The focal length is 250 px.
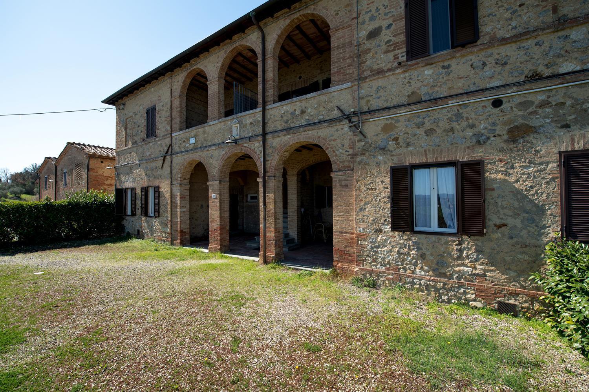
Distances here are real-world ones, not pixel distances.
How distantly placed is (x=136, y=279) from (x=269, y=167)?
4.74 meters

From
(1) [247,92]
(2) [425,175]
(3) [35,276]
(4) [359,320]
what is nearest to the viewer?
(4) [359,320]

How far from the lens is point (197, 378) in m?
3.02

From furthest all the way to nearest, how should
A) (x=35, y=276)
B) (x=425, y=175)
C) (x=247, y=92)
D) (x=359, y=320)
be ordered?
(x=247, y=92) > (x=35, y=276) > (x=425, y=175) > (x=359, y=320)

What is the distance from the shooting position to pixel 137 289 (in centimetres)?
597

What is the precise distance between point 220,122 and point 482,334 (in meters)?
9.16

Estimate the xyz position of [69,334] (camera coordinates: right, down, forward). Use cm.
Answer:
(-357, 220, 401)

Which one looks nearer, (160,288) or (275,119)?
(160,288)

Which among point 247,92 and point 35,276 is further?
point 247,92

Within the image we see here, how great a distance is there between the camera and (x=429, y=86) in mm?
5328

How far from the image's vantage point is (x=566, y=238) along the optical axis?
13.5 ft

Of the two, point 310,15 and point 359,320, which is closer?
point 359,320

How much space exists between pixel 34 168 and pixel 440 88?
7124 cm

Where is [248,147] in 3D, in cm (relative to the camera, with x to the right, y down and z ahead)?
(-153, -162, 841)

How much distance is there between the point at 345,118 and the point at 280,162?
2432 millimetres

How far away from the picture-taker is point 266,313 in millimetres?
4699

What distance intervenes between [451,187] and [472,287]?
1960 millimetres

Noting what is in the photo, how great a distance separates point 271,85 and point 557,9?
637 cm

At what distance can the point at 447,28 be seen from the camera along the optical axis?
525cm

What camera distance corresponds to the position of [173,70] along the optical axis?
11.0m

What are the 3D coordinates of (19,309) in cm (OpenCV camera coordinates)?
(-533, 219, 489)

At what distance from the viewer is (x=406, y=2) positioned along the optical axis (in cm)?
550

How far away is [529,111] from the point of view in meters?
4.45
